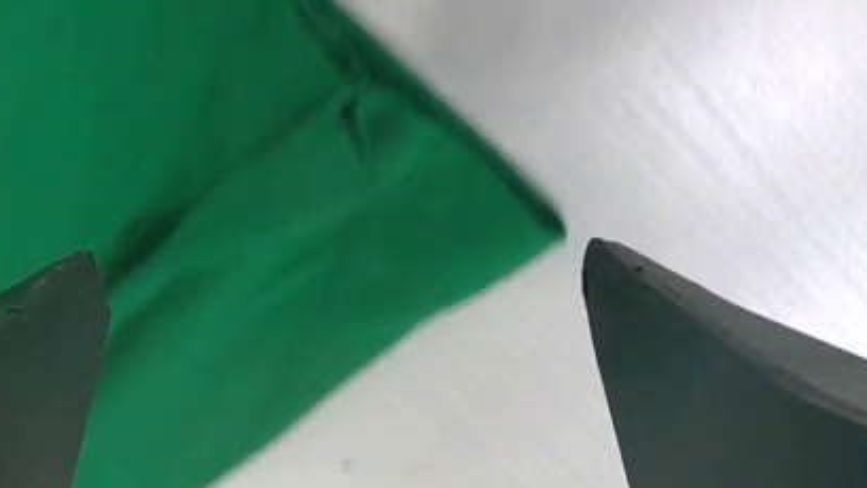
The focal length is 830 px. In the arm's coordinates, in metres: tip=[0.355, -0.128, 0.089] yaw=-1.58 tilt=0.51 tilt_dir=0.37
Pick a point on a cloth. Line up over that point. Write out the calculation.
Cloth: pixel (26, 51)
Going straight down, the gripper lands at: (418, 85)
Offset right in the image ≈ -0.106 m
Offset up in the image ≈ 0.011 m
Image right, in the arm's axes = (cos(yaw), sin(yaw)) = (cos(-1.58), sin(-1.58)) = (-0.009, -1.000)
Image up, in the arm's axes = (-sin(yaw), cos(yaw)) = (1.000, -0.009)
Move = offset right · image right + offset up · image up = -0.106 · (-0.009, -1.000) + 0.011 · (1.000, -0.009) = (0.012, 0.106) m
Target = tip + move = (0.355, -0.128) + (0.012, 0.106) = (0.367, -0.022) m
Distance to move = √(0.012² + 0.106²) = 0.107 m
Already lined up (within 0.02 m)? 0.107 ≥ 0.02, so no
